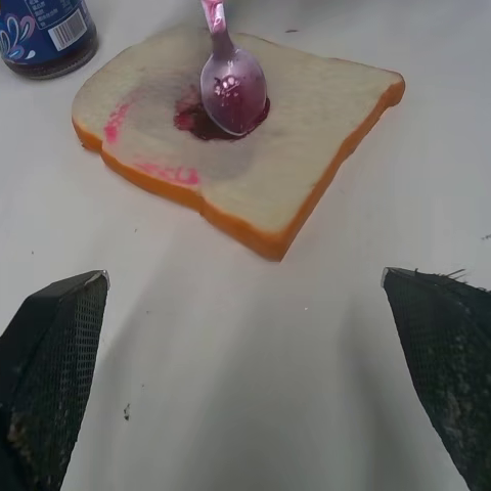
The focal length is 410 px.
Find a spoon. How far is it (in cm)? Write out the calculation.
Position in the image: (232, 81)
Edge pixels: (204, 68), (260, 68)
Size in pixels = 260 − 204 = 56 px
Physical size ≈ 2.2 cm
Distance from the camera = focal length × physical size / size in pixels = 410 × 2.2 / 56 = 16.1 cm
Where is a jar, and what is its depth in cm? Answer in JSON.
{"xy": [44, 38], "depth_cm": 21.0}
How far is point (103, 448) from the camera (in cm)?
12.2
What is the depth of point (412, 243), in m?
0.142
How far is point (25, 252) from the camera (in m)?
0.167
